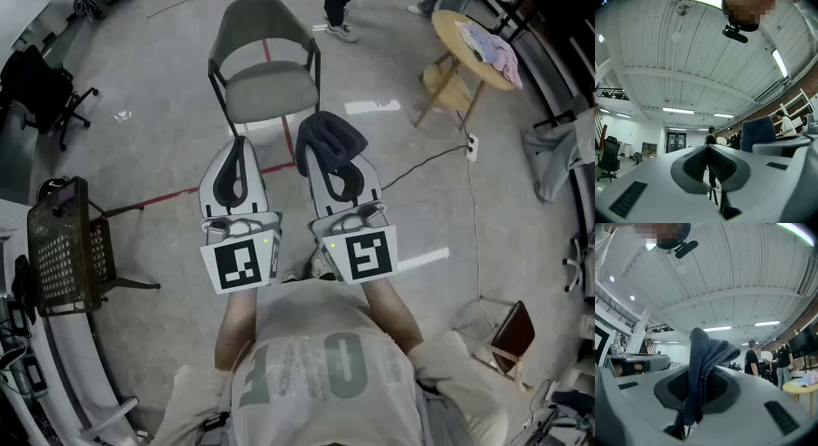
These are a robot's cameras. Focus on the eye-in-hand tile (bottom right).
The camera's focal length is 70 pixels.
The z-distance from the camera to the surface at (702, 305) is 203 cm.
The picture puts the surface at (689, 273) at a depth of 115 cm.
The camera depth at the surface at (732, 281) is 132 cm.
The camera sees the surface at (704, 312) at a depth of 236 cm.
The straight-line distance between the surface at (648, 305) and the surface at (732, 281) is 264 cm.
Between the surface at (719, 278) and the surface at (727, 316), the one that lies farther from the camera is the surface at (727, 316).
